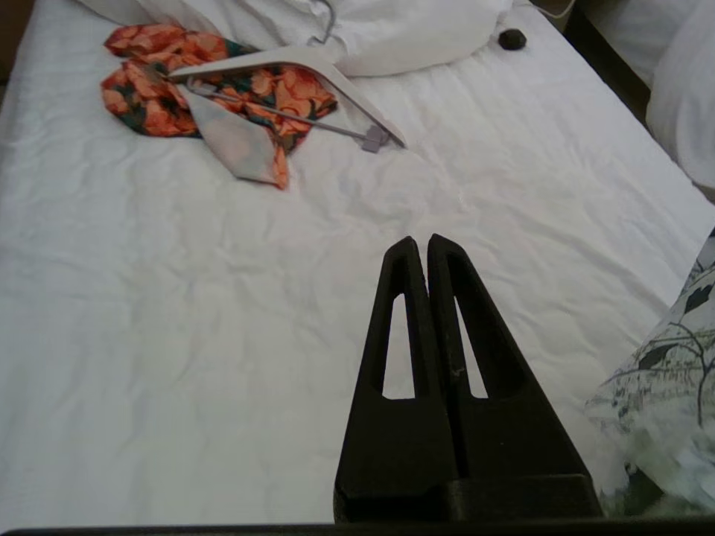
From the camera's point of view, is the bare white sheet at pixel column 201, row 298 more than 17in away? Yes
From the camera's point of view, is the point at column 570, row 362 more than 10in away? Yes
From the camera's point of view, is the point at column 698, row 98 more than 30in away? Yes
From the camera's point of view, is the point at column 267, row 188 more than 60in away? No
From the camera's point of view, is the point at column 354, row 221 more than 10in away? Yes
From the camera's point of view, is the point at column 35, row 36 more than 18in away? Yes
